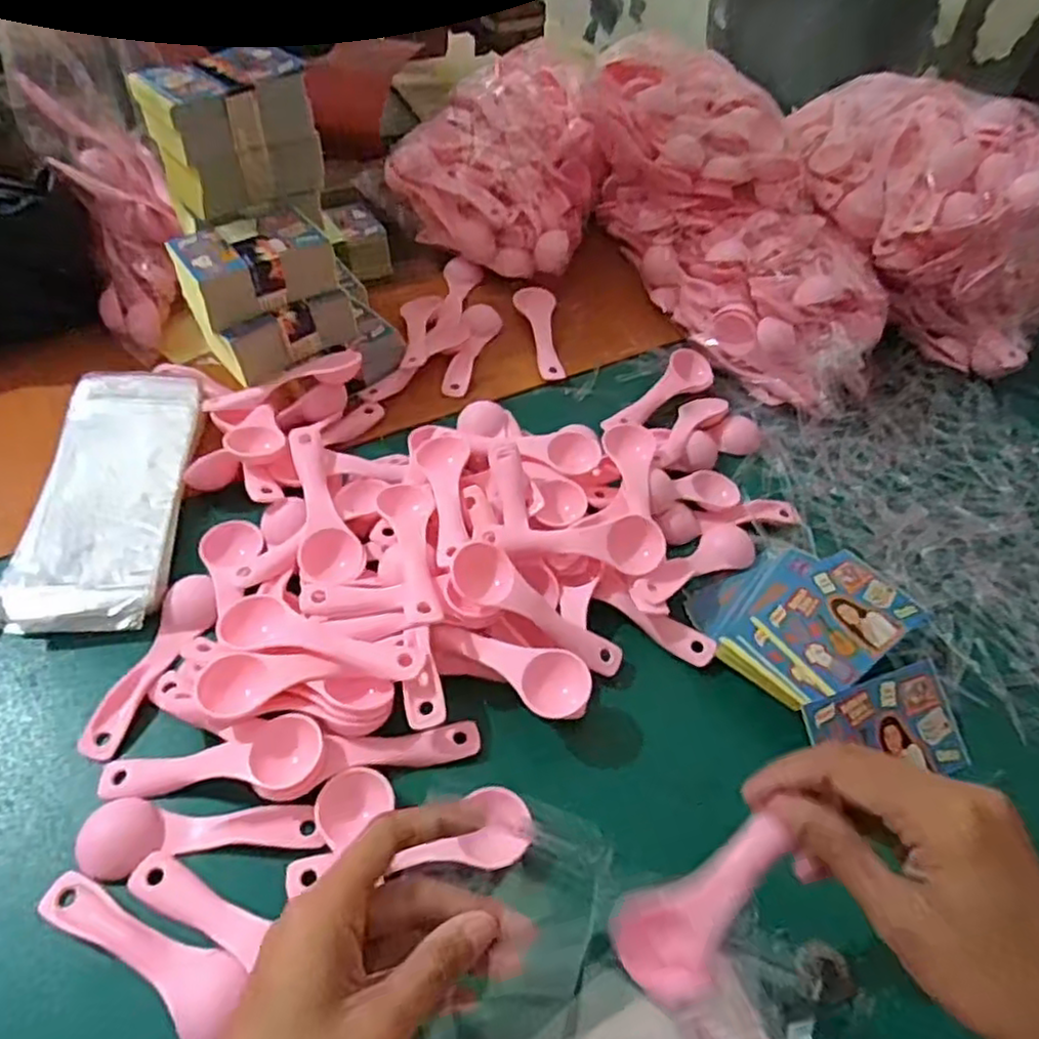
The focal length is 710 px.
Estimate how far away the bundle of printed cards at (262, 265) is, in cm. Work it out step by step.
Edge pixels: (182, 295), (330, 243)
Real size across the line of sight ≈ 10.7 cm
Size in the image = √((330 − 182)² + (295 − 243)²) = 157 px
Depth = focal length × real size / size in the image = 710 × 10.7 / 157 = 48.4 cm
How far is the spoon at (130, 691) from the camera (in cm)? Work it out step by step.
Edge pixels: (209, 577), (95, 761)
Real size across the line of sight ≈ 11.9 cm
Size in the image = √((209 − 95)² + (761 − 577)²) = 216 px
Depth = focal length × real size / size in the image = 710 × 11.9 / 216 = 39.1 cm
